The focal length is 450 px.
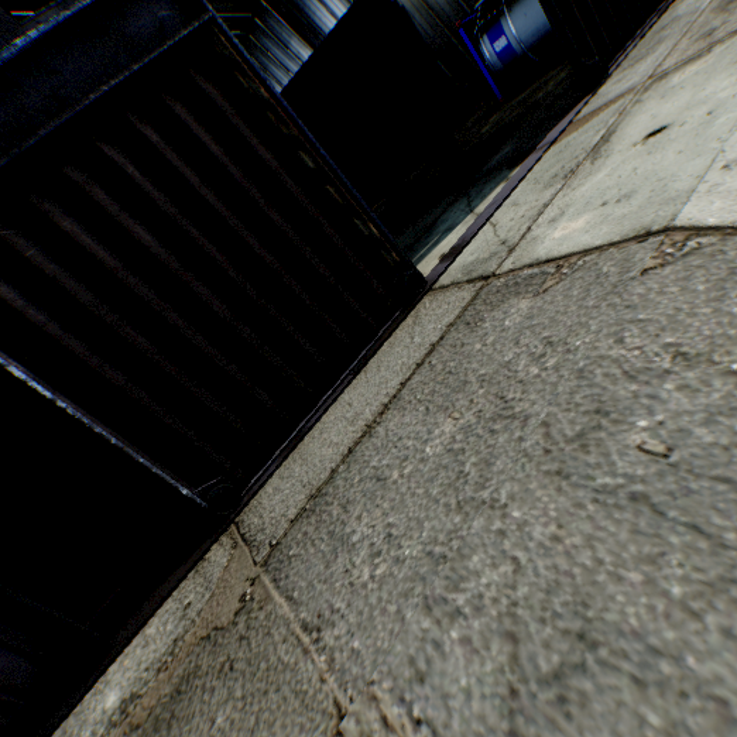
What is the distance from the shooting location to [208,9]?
233 inches

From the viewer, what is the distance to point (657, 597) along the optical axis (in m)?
2.03

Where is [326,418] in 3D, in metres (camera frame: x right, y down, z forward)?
(-0.56, 0.71, 6.20)

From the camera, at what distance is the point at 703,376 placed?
2.69m

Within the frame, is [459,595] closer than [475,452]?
Yes

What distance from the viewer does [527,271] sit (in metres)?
5.16

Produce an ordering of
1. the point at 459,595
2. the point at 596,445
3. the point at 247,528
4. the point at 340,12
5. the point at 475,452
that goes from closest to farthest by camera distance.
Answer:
the point at 459,595
the point at 596,445
the point at 475,452
the point at 247,528
the point at 340,12

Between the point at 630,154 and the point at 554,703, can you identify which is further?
the point at 630,154

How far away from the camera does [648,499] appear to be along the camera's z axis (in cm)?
236

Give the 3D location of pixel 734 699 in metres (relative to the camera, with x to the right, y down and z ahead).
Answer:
(1.47, 1.33, 1.64)

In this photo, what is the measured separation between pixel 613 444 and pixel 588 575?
85 cm

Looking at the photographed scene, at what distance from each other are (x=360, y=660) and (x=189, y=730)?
5.76 ft

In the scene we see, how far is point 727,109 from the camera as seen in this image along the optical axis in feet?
15.2

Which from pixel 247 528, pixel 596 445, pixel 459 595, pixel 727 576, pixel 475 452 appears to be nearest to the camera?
pixel 727 576

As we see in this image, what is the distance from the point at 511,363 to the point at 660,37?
8733mm

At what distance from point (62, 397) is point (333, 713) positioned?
14.9 feet

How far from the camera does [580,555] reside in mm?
2358

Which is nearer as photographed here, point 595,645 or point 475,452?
point 595,645

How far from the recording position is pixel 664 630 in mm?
1924

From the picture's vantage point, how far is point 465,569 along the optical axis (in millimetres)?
2681

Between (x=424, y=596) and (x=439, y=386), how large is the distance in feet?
7.53

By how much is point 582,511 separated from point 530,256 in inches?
145

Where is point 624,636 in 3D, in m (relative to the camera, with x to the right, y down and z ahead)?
(1.22, 1.27, 1.99)
